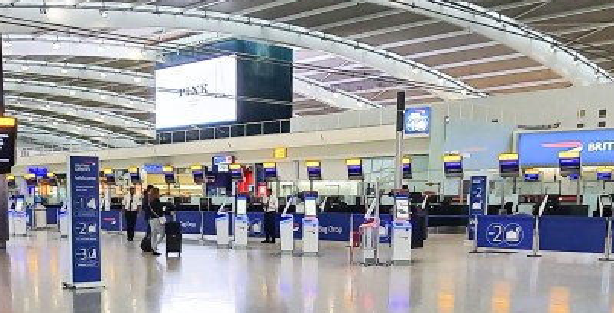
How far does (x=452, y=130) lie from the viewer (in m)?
26.2

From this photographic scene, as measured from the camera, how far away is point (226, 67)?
32.3 meters

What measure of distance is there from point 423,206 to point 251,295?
1528cm

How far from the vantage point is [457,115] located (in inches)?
1125

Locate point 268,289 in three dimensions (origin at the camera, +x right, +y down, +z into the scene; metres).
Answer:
(-0.54, 1.74, 9.21)

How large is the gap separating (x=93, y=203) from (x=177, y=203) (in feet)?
49.6

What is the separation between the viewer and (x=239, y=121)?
32682 mm

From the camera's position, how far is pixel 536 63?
132 ft

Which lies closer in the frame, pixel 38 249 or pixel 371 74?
pixel 38 249

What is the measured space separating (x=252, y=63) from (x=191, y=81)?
125 inches

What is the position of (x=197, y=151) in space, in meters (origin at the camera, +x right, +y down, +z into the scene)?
(-5.78, -0.23, 36.40)

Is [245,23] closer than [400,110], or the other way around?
[400,110]

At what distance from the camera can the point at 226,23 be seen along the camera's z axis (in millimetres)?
30984

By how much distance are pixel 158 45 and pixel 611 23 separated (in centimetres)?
1988

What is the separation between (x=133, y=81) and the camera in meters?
42.7

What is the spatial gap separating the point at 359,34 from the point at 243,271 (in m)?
25.1

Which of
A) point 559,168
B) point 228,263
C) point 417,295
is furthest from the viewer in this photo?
point 559,168

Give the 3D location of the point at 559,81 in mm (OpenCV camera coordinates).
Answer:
(14988, -4497, 45526)

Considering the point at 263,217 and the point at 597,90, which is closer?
the point at 263,217

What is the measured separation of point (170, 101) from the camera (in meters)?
35.1

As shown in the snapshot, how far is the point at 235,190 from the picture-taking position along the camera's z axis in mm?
23810

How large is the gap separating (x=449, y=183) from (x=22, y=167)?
111ft

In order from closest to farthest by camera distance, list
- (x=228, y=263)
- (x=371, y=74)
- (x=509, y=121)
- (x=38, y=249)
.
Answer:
(x=228, y=263), (x=38, y=249), (x=509, y=121), (x=371, y=74)
